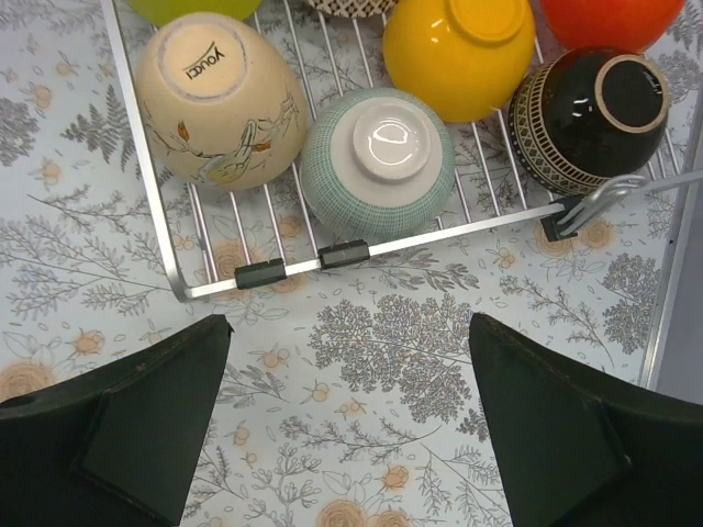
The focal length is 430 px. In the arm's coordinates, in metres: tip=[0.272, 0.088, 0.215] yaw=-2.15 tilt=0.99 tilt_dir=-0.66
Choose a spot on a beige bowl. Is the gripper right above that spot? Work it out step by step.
Beige bowl: at (221, 98)
Going straight down, the gripper lands at: (319, 318)
Gap right in the picture ≈ -0.062 m
Gap up in the picture ≈ 0.122 m
Picture right, in the arm's axes = (cos(yaw), sin(yaw)) = (cos(-2.15), sin(-2.15)) = (-0.547, -0.837)
Picture up, in the arm's axes = (-sin(yaw), cos(yaw)) = (0.837, -0.547)
Move = gap right × picture right + gap up × picture up = -0.062 × (-0.547, -0.837) + 0.122 × (0.837, -0.547) = (0.136, -0.015) m
New position = tip + move = (0.272, 0.088) + (0.136, -0.015) = (0.408, 0.073) m
Distance to move = √(0.136² + (-0.015)²) = 0.137 m
Lined up (within 0.02 m)? 0.137 ≥ 0.02, so no
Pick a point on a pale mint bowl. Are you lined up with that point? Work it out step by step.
Pale mint bowl: at (377, 175)
Going straight down, the gripper lands at: (319, 318)
Gap right in the picture ≈ 0.028 m
Gap up in the picture ≈ 0.085 m
Picture right, in the arm's axes = (cos(yaw), sin(yaw)) = (cos(-2.15), sin(-2.15)) = (-0.547, -0.837)
Picture up, in the arm's axes = (-sin(yaw), cos(yaw)) = (0.837, -0.547)
Move = gap right × picture right + gap up × picture up = 0.028 × (-0.547, -0.837) + 0.085 × (0.837, -0.547) = (0.056, -0.070) m
New position = tip + move = (0.272, 0.088) + (0.056, -0.070) = (0.328, 0.018) m
Distance to move = √(0.056² + (-0.070)²) = 0.090 m
Lined up (within 0.02 m)? 0.090 ≥ 0.02, so no
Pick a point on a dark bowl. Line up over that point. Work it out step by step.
Dark bowl: at (587, 123)
Going straight down, the gripper lands at: (319, 318)
Gap right in the picture ≈ 0.172 m
Gap up in the picture ≈ 0.130 m
Picture right, in the arm's axes = (cos(yaw), sin(yaw)) = (cos(-2.15), sin(-2.15)) = (-0.547, -0.837)
Picture up, in the arm's axes = (-sin(yaw), cos(yaw)) = (0.837, -0.547)
Move = gap right × picture right + gap up × picture up = 0.172 × (-0.547, -0.837) + 0.130 × (0.837, -0.547) = (0.015, -0.215) m
New position = tip + move = (0.272, 0.088) + (0.015, -0.215) = (0.287, -0.127) m
Distance to move = √(0.015² + (-0.215)²) = 0.216 m
Lined up already (within 0.02 m)? 0.216 ≥ 0.02, so no
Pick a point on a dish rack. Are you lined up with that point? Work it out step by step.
Dish rack: at (562, 216)
Going straight down, the gripper lands at: (319, 318)
Gap right in the picture ≈ 0.172 m
Gap up in the picture ≈ 0.074 m
Picture right, in the arm's axes = (cos(yaw), sin(yaw)) = (cos(-2.15), sin(-2.15)) = (-0.547, -0.837)
Picture up, in the arm's axes = (-sin(yaw), cos(yaw)) = (0.837, -0.547)
Move = gap right × picture right + gap up × picture up = 0.172 × (-0.547, -0.837) + 0.074 × (0.837, -0.547) = (-0.032, -0.184) m
New position = tip + move = (0.272, 0.088) + (-0.032, -0.184) = (0.240, -0.096) m
Distance to move = √((-0.032)² + (-0.184)²) = 0.187 m
Lined up (within 0.02 m)? 0.187 ≥ 0.02, so no
